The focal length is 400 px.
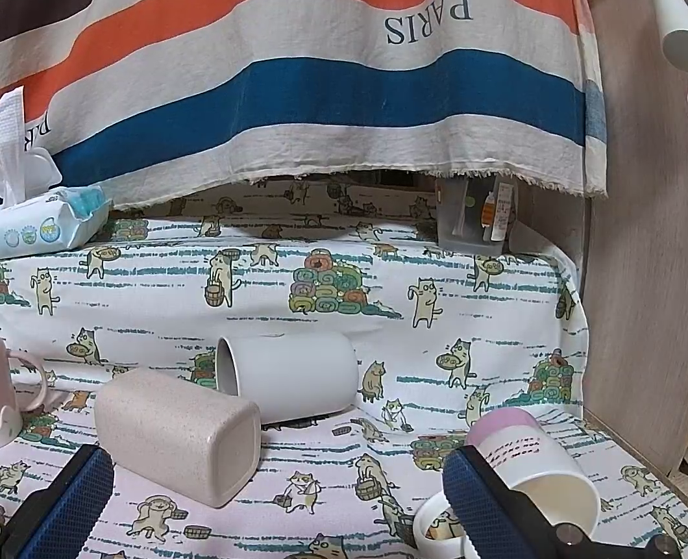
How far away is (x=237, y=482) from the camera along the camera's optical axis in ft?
0.762

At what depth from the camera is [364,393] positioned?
15.84 inches

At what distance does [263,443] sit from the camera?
300mm

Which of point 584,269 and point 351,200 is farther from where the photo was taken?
point 351,200

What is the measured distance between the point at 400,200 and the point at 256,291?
268 millimetres

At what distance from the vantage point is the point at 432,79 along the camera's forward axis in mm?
364

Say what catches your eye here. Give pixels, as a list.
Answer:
- wood-grain cabinet panel (663, 284)

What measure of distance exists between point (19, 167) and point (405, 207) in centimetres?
49.1

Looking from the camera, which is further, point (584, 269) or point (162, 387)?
point (584, 269)

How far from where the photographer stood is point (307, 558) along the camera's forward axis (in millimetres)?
183

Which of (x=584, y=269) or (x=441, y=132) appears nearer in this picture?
(x=441, y=132)

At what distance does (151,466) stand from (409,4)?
49.5 centimetres

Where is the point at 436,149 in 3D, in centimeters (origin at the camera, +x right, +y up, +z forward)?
(9.4, 13.0, 37.5)

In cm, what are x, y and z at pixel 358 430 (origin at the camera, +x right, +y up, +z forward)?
(1.5, -12.7, 32.3)

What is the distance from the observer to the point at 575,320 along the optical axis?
1.340 ft

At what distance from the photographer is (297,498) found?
23.8 centimetres

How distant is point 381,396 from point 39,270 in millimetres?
391

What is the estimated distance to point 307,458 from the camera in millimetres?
284
